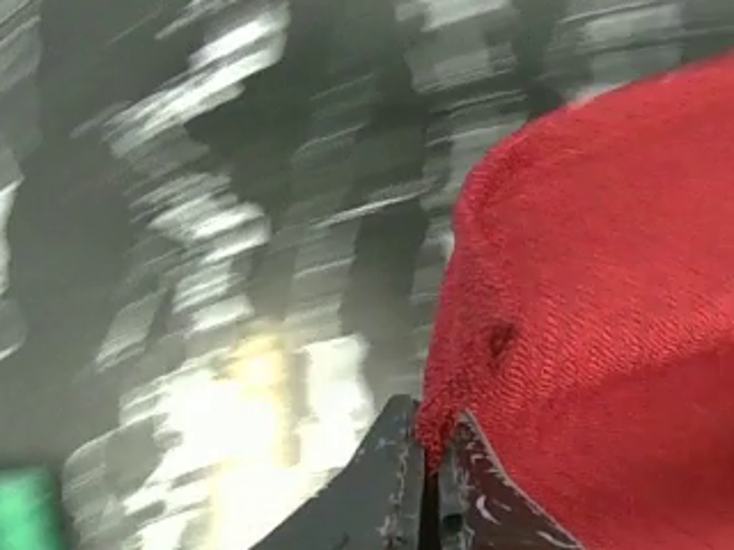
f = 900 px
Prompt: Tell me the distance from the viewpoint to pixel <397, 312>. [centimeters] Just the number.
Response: 36.2

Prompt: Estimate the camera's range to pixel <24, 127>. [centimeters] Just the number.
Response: 37.3

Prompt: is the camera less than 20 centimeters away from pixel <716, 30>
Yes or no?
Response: no

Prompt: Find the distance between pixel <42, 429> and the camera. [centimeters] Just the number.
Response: 37.3

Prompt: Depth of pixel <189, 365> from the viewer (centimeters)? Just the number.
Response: 36.8

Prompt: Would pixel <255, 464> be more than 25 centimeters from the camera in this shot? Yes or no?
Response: yes

